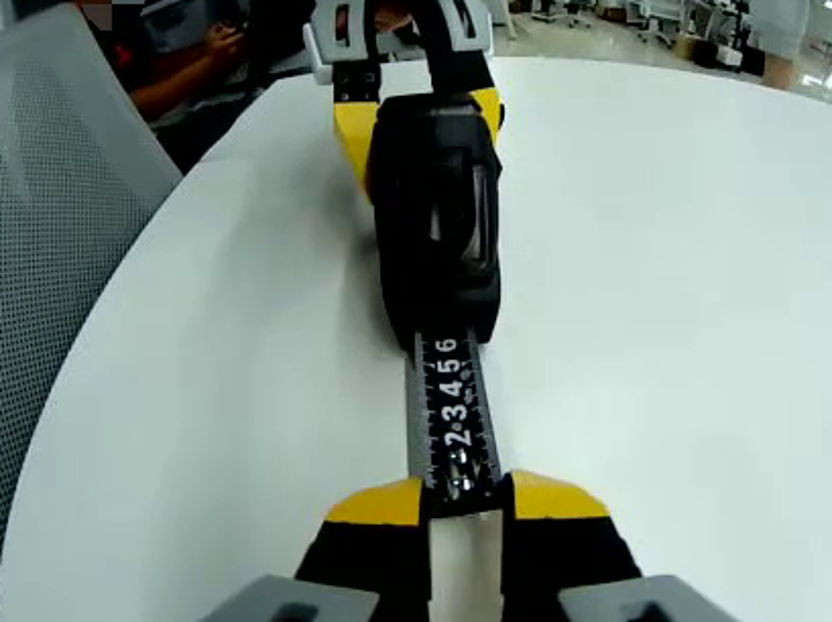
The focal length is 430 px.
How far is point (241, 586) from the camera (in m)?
0.100
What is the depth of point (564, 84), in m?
0.450
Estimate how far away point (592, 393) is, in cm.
16.2
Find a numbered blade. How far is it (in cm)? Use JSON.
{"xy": [452, 442], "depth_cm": 12.8}
